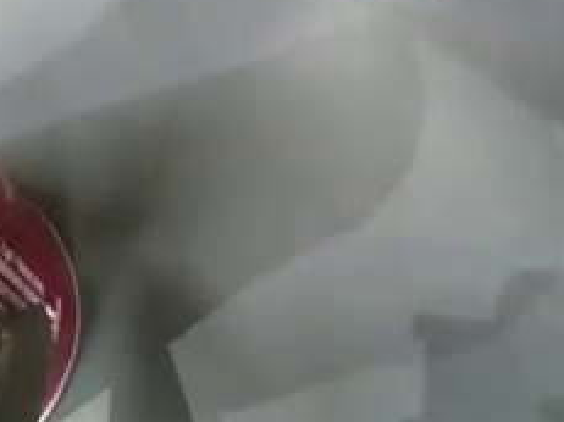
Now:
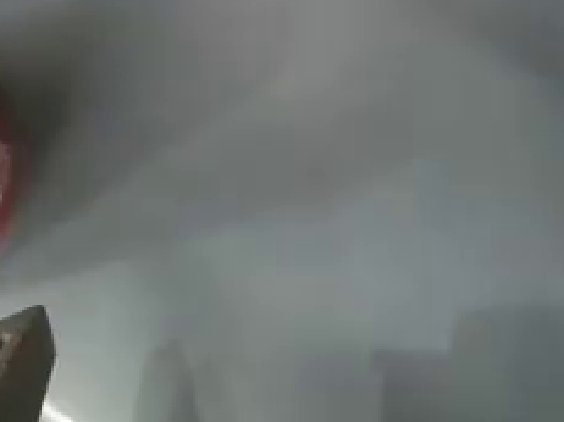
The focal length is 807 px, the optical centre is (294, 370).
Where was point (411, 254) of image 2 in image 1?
out of view
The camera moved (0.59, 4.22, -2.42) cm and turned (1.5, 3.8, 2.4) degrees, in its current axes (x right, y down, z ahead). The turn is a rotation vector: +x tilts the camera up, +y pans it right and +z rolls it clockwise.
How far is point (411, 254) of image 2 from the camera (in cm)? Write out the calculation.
In image 1: out of view, so can't triangulate
Estimated depth ≈ 18.4 cm
